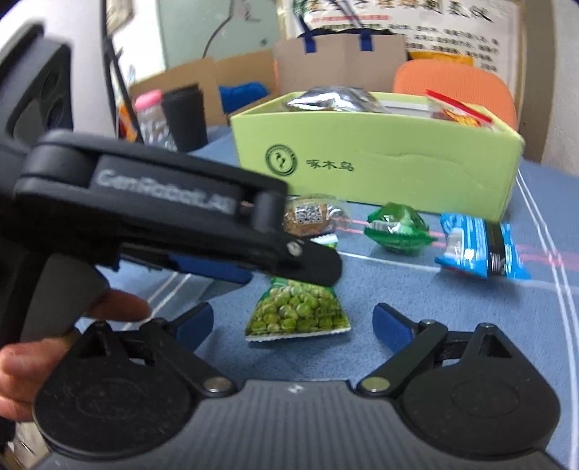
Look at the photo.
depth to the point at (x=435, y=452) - 0.033 m.
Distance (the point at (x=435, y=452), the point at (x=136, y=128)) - 0.909 m.
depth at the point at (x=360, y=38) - 0.640 m.
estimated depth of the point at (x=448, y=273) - 0.183 m.
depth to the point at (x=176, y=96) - 0.406 m.
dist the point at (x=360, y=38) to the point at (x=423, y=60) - 0.220 m.
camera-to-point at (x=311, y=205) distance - 0.221 m.
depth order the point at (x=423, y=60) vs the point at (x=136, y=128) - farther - The point at (x=136, y=128).
